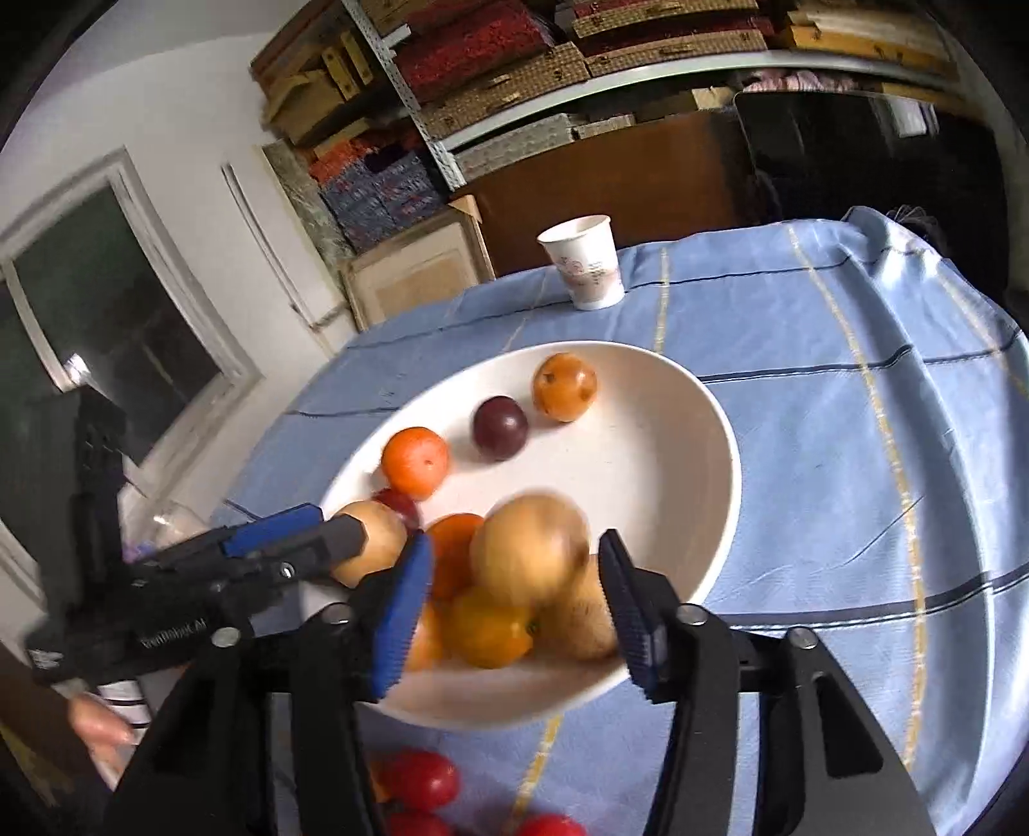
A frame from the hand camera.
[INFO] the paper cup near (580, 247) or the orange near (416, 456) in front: the orange
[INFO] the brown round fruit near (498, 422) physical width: 1.4 inches
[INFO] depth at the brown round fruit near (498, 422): 9.4 inches
